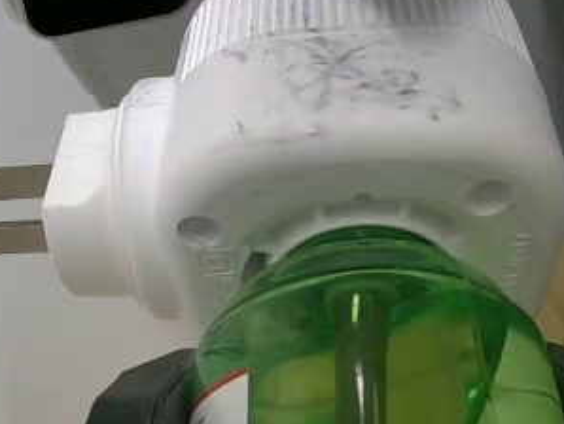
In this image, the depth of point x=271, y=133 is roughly 3 inches.
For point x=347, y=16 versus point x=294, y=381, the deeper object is point x=347, y=16.
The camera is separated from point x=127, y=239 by 4 inches.
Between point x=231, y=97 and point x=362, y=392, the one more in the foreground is point x=362, y=392.
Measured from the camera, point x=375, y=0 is 4 inches away.
